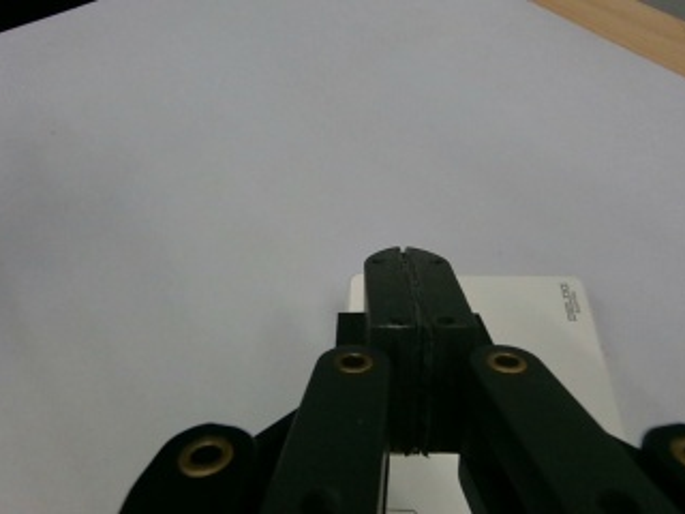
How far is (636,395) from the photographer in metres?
0.16

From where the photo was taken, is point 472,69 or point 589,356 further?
point 472,69

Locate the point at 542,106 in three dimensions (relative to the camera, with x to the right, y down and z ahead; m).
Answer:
(0.113, -0.085, 0.257)

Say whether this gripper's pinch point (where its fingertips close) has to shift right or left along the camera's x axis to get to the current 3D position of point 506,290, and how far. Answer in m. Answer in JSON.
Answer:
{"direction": "right", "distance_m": 0.045}

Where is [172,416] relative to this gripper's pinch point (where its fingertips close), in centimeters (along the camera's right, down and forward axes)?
(-7.6, 5.2, 6.1)

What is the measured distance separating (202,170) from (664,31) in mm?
339

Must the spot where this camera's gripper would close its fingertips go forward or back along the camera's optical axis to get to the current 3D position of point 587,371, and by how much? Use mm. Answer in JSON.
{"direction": "forward", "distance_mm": 34}

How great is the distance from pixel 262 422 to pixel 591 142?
21.2cm

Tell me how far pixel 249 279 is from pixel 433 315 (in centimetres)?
13.5

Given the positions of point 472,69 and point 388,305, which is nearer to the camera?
point 388,305

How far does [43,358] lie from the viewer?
0.621ft

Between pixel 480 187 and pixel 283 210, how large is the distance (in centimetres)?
9.7

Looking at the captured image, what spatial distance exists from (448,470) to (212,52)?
28.6 cm

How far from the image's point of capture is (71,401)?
0.18 meters

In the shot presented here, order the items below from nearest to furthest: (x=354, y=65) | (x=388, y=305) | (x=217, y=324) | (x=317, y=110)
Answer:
(x=388, y=305) → (x=217, y=324) → (x=317, y=110) → (x=354, y=65)

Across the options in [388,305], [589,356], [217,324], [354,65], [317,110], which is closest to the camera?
[388,305]

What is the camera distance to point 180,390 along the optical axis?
17.8cm

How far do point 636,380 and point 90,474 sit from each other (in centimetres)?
19.8

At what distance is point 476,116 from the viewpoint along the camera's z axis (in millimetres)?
255

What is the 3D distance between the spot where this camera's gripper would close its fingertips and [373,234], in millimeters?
103

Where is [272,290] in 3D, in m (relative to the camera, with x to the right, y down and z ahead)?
(-0.029, 0.014, 0.200)

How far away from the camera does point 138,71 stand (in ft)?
0.98

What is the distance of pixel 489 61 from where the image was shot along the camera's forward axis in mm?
284

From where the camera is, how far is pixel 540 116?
25.3 centimetres

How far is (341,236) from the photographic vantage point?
0.21m

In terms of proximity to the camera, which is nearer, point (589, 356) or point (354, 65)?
point (589, 356)

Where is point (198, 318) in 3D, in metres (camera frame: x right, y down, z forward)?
(-0.059, 0.025, 0.195)
